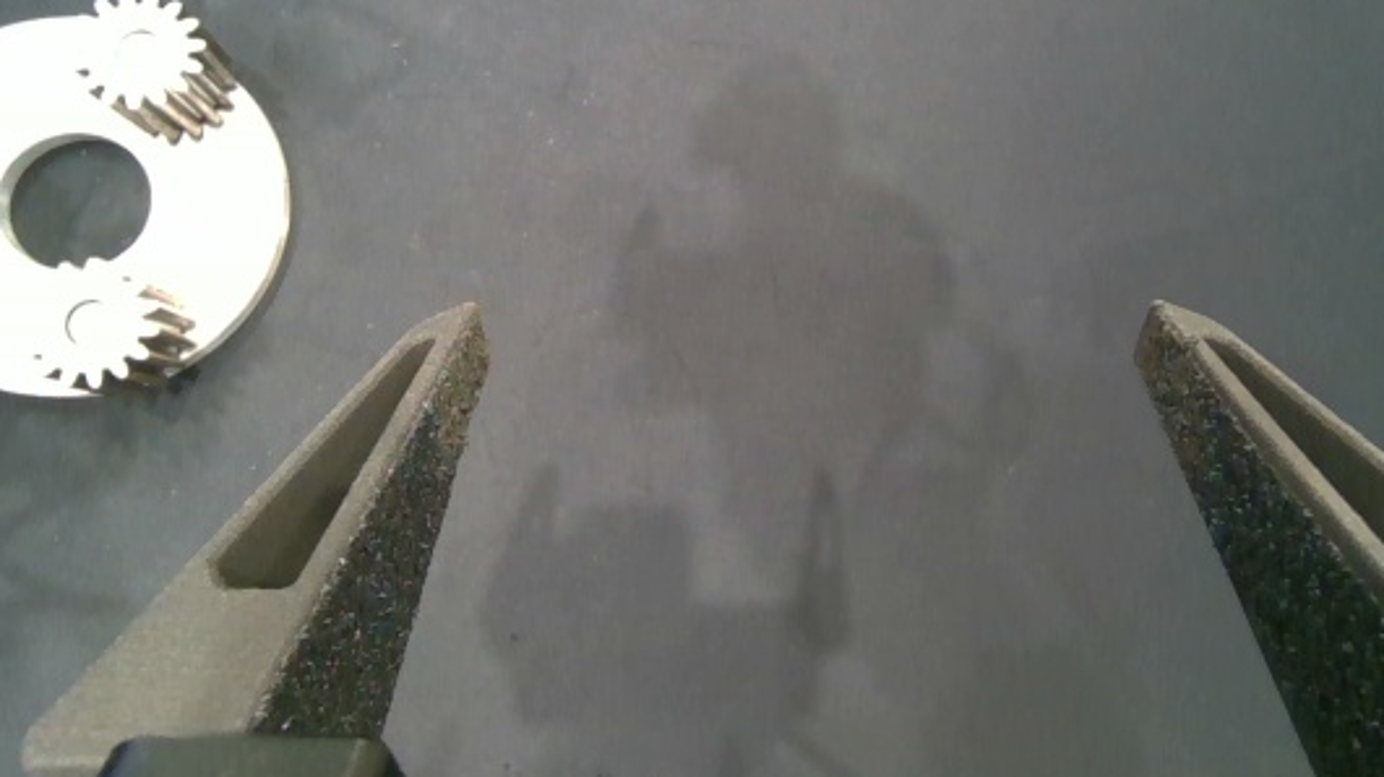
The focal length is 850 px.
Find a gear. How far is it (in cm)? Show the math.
Position in the image: (157, 69)
Opposite edges: (123, 112), (189, 18)
Apparent size = √((189 - 123)² + (112 - 18)²) = 115 px
Real size ≈ 4.0 cm
Depth = focal length × real size / apparent size = 850 × 4.0 / 115 = 29.6 cm
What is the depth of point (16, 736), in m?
0.279
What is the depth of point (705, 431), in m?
0.323
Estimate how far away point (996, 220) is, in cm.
35.1
